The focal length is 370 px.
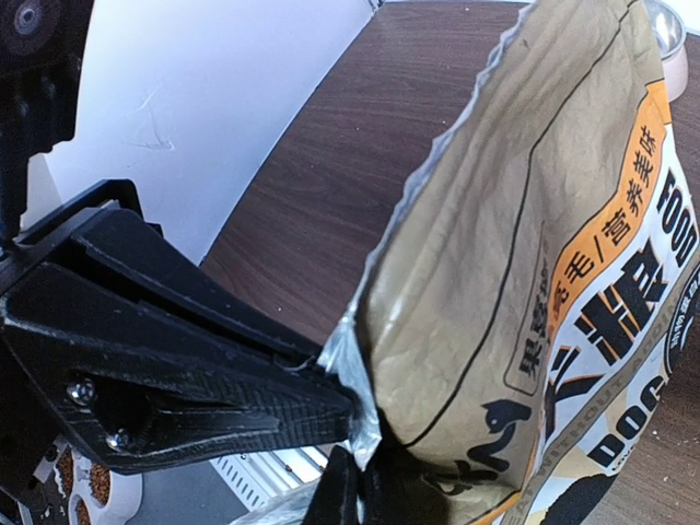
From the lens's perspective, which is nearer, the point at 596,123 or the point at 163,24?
the point at 596,123

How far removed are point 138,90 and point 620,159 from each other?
576 mm

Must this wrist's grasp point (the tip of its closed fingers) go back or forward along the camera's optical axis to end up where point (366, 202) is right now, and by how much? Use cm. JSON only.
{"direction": "forward", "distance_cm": 36.4}

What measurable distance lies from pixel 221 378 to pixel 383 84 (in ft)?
1.80

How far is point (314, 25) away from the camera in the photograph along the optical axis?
0.59 metres

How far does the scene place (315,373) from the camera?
0.08 metres

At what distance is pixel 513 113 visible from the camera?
7.9 cm

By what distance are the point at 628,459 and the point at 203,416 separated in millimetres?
330

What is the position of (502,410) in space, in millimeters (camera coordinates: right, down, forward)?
(35, 36, 79)

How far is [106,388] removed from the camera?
0.240ft

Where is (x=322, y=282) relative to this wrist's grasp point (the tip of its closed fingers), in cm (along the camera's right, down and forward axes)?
(-4.1, -2.7, 35.2)

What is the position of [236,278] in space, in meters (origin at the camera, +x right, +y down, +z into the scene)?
(-0.172, 0.027, 0.520)

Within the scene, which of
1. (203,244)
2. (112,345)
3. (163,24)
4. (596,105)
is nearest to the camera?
(112,345)

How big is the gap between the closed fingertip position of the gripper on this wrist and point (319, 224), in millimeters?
403

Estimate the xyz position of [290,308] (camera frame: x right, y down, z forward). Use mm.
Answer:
(-80, 61, 452)

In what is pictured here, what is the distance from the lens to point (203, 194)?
22.27 inches

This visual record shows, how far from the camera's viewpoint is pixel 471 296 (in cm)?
7.4

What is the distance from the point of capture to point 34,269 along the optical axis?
0.07m

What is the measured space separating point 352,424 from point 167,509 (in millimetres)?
566

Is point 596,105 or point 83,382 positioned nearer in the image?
point 83,382

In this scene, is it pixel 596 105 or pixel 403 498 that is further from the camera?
pixel 596 105

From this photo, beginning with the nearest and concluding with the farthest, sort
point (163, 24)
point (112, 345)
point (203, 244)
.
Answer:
point (112, 345)
point (163, 24)
point (203, 244)

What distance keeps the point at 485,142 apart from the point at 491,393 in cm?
5.6

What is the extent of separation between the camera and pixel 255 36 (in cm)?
53.0

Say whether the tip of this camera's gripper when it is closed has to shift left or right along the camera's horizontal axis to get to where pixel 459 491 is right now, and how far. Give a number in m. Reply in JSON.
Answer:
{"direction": "right", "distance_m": 0.025}

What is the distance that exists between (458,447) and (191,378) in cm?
6.1

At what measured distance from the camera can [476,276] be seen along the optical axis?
2.94 inches
